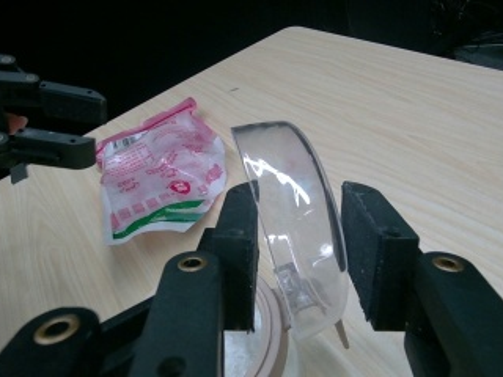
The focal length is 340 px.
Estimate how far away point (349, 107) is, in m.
0.422
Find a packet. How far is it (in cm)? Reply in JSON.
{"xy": [162, 159], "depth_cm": 36.9}
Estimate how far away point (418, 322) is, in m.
0.072
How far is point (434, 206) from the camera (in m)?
0.294
